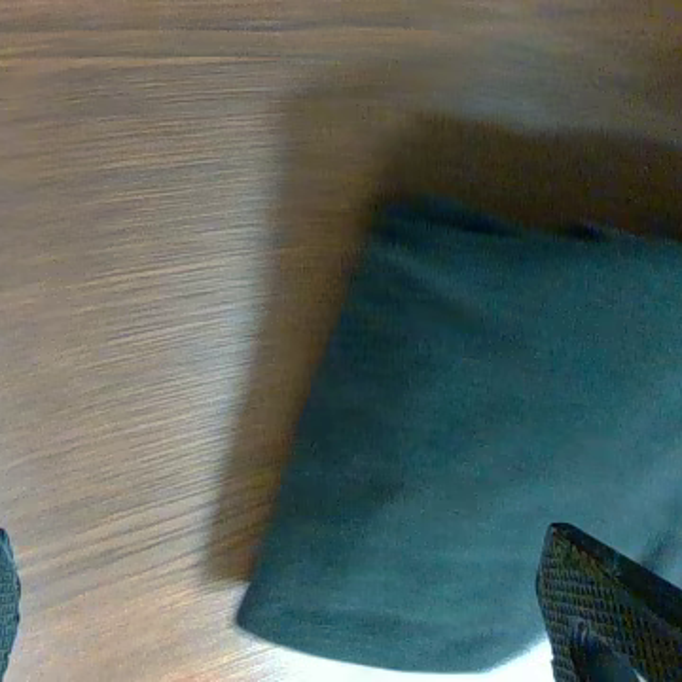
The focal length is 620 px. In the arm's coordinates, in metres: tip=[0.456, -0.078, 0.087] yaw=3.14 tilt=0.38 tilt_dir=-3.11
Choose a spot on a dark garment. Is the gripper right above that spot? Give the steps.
Dark garment: at (569, 379)
Spot straight below the gripper: (152, 319)
Gap right in the image ≈ 0.160 m
Gap up in the image ≈ -0.046 m
Image right, in the arm's axes = (cos(yaw), sin(yaw)) = (cos(3.14), sin(3.14)) = (-1.000, 0.002)
Image up, in the arm's axes = (-sin(yaw), cos(yaw)) = (-0.002, -1.000)
Move = gap right × image right + gap up × image up = 0.160 × (-1.000, 0.002) + (-0.046) × (-0.002, -1.000) = (-0.160, 0.046) m
Goal = tip + move = (0.456, -0.078) + (-0.160, 0.046) = (0.296, -0.032) m
Distance to move = √((-0.160)² + 0.046²) = 0.166 m
Lined up (within 0.02 m)? 0.166 ≥ 0.02, so no
